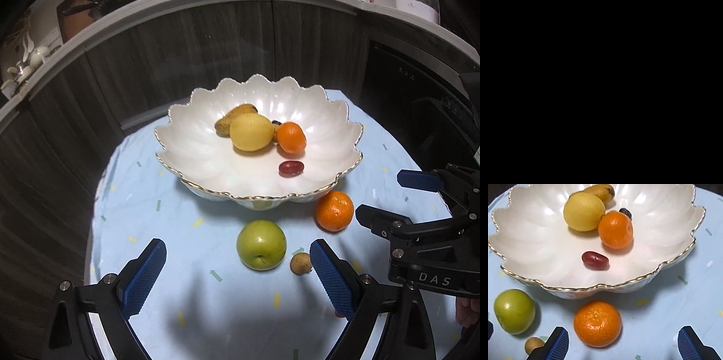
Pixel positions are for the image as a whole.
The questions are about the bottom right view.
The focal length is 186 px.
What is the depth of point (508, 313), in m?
0.153
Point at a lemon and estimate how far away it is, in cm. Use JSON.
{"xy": [584, 211], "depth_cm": 22.0}
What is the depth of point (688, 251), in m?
0.159
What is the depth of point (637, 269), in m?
0.214
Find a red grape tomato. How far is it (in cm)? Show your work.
Position in the image: (595, 260)
Endpoints: (581, 257), (609, 266)
Size in the image = √((609 − 581)² + (266 − 257)²) = 29 px
Physical size ≈ 3.4 cm
Distance = focal length × physical size / size in the image = 186 × 3.4 / 29 = 21.8 cm
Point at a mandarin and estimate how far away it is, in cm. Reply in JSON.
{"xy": [615, 229], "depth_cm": 20.9}
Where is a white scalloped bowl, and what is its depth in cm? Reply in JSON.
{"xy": [523, 240], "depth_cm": 23.1}
